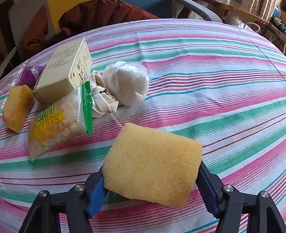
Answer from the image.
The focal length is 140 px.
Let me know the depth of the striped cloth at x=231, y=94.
around 6 in
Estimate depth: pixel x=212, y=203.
around 2 in
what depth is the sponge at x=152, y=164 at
around 3 in
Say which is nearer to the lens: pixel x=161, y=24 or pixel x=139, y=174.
pixel x=139, y=174
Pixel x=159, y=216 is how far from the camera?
around 4 in
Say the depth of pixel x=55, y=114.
around 5 in
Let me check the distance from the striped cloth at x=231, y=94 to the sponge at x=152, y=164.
around 6 in
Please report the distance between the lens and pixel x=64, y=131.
around 4 in
